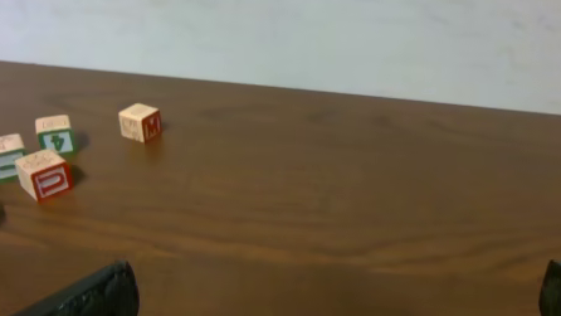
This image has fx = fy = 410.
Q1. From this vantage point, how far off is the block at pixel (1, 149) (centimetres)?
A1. 36.3 cm.

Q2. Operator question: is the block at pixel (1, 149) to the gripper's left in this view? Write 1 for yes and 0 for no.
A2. 1

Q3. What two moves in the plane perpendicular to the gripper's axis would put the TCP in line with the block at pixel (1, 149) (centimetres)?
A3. 29.8 cm left, 8.0 cm down.

